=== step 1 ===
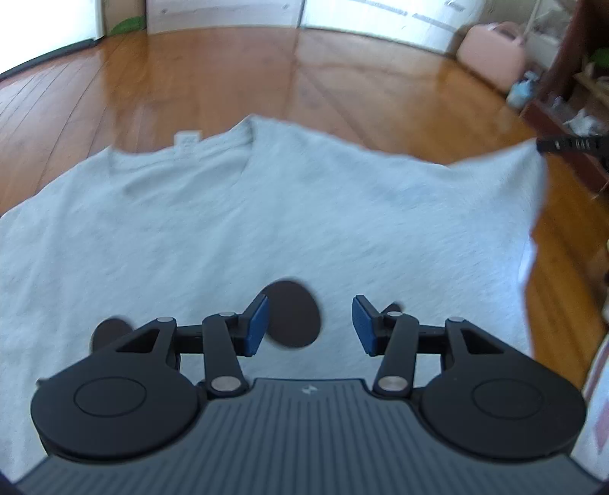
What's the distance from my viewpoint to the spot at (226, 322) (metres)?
I'd estimate 0.099 meters.
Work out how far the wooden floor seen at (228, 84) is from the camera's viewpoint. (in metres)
Roughly 0.324 meters.
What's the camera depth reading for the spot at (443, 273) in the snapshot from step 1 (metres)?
The camera is 0.198 meters from the spot at (443, 273) in the snapshot from step 1.
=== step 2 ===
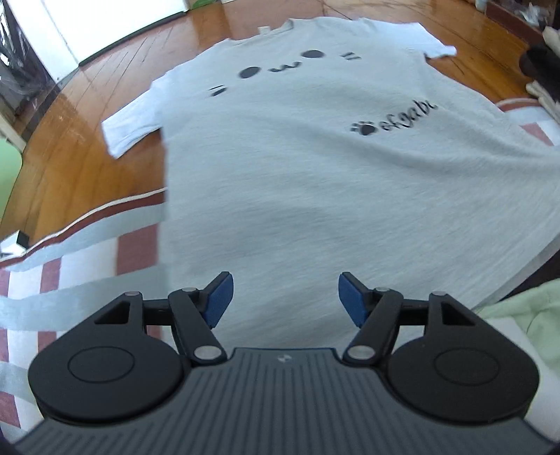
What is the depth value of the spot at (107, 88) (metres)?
Roughly 0.530 meters from the viewpoint.
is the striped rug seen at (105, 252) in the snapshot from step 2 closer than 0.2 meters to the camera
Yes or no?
no
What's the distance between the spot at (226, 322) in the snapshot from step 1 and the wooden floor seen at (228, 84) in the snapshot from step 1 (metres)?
Around 0.343 meters, point to point.
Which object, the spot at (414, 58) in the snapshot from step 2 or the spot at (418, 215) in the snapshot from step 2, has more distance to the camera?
Probably the spot at (414, 58) in the snapshot from step 2.
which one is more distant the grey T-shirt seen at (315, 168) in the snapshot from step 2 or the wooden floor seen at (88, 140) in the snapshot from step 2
The more distant is the wooden floor.
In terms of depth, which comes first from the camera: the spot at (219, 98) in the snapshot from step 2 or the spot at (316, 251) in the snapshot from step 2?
The spot at (316, 251) in the snapshot from step 2 is closest.
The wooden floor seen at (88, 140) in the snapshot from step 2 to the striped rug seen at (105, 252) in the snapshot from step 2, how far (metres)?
It's about 0.321 meters.
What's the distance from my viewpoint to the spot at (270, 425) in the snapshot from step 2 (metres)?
The depth is 0.041 meters.
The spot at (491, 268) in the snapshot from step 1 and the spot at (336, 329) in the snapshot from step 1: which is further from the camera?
The spot at (491, 268) in the snapshot from step 1, by depth.
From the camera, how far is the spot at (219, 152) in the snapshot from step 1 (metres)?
Estimated at 0.237 meters.
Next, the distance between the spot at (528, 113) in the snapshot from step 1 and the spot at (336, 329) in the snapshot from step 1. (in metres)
That's roughly 0.910 meters.
